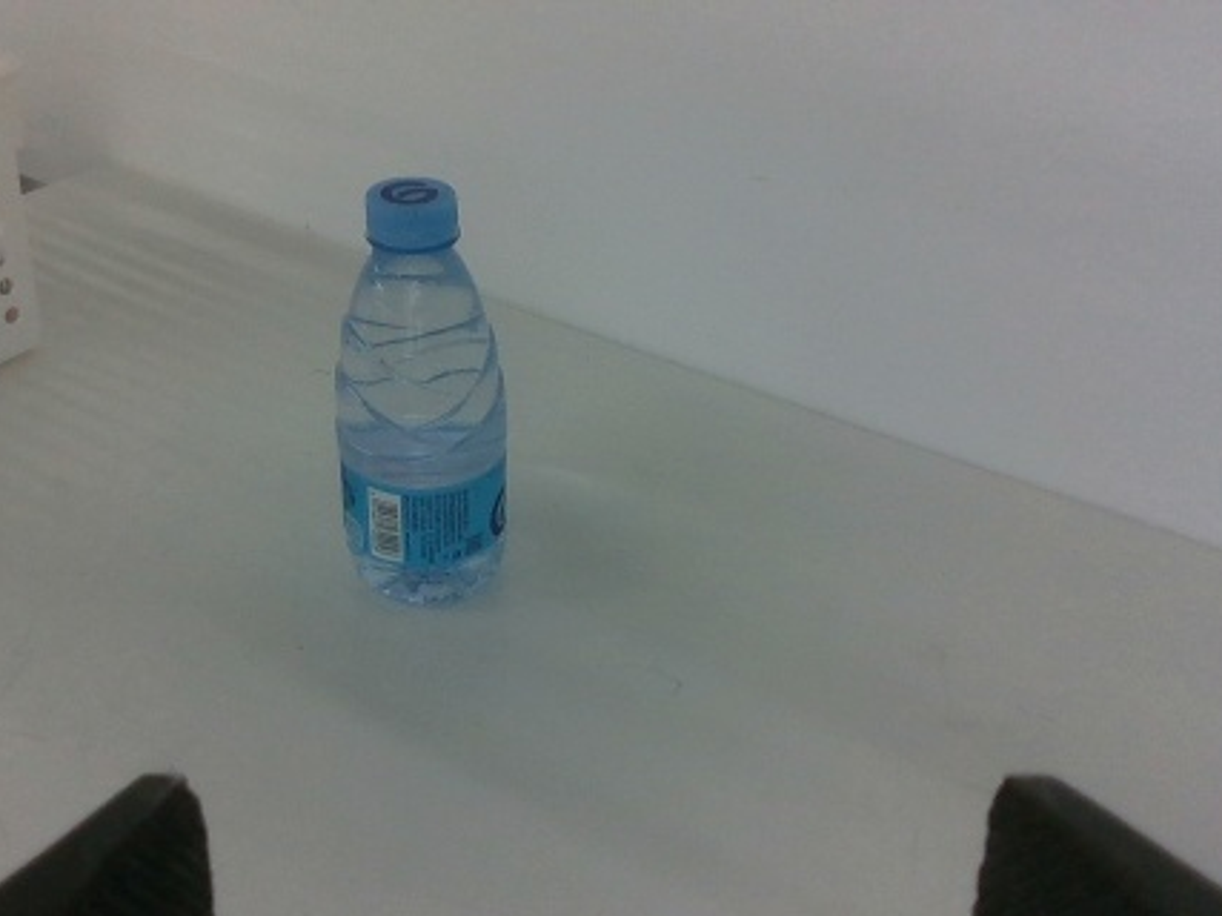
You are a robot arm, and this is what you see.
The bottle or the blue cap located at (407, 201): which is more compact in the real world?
the blue cap
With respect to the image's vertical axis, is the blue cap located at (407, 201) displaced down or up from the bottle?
up
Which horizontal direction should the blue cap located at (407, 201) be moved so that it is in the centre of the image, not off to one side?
right
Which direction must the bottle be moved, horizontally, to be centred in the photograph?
right
